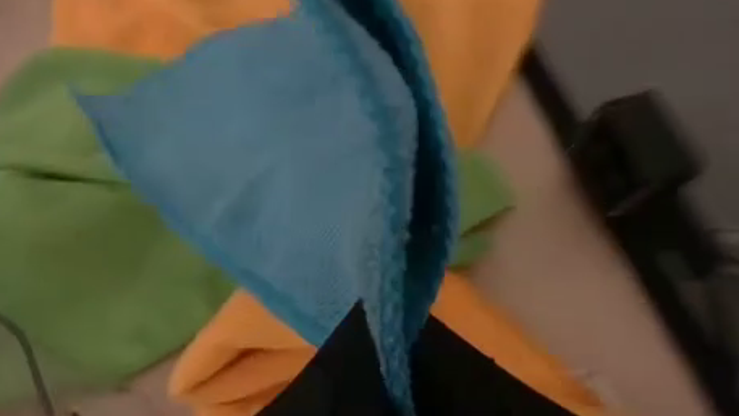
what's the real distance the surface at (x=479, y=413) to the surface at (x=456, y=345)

approx. 0.020 metres

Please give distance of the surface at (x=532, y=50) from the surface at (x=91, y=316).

approx. 0.292 metres

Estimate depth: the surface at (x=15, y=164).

approx. 0.255 metres

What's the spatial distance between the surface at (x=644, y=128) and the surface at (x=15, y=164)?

approx. 0.301 metres

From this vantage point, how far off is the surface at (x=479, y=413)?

approx. 0.061 metres

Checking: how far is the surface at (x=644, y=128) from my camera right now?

approx. 0.240 metres

